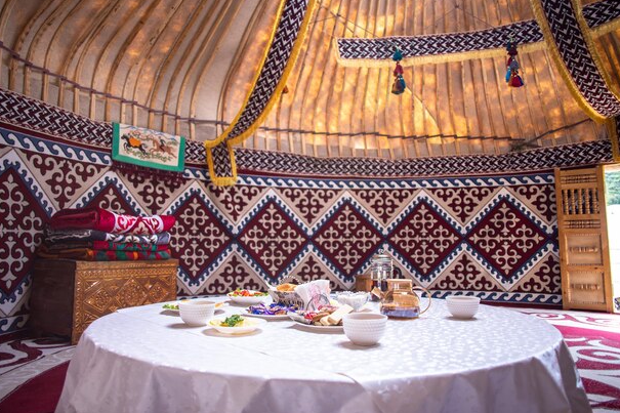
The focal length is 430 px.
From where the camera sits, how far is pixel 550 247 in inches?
208

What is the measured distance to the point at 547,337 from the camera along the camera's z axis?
109cm

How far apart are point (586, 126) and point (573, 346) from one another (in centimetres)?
332

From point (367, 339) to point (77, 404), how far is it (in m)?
0.69

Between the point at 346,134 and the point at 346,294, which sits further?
the point at 346,134

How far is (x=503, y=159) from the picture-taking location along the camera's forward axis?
5573 millimetres

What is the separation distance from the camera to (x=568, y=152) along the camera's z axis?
17.2 feet

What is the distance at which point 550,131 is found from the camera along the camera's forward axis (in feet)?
18.0

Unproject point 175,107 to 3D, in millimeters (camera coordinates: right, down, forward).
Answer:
(-1502, -1112, 4745)

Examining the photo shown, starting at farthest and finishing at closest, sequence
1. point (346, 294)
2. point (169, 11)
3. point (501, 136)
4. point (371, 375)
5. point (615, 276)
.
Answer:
point (615, 276) → point (501, 136) → point (169, 11) → point (346, 294) → point (371, 375)

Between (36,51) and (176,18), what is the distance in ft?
4.25

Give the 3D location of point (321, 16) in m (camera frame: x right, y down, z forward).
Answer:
(0.14, -2.29, 5.15)

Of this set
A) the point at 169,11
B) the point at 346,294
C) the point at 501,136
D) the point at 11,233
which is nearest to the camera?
the point at 346,294

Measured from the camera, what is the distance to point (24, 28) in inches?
134

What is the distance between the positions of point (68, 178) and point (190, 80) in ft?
5.81

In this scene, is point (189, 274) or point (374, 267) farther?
point (189, 274)

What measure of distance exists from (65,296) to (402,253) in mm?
3975

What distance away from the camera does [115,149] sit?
4.05 m

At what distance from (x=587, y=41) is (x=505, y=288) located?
328cm

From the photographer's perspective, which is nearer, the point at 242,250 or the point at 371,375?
the point at 371,375

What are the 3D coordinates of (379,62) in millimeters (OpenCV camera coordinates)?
(664, -1379, 4064)

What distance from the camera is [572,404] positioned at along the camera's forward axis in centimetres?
102

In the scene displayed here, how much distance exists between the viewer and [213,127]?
5.05 meters
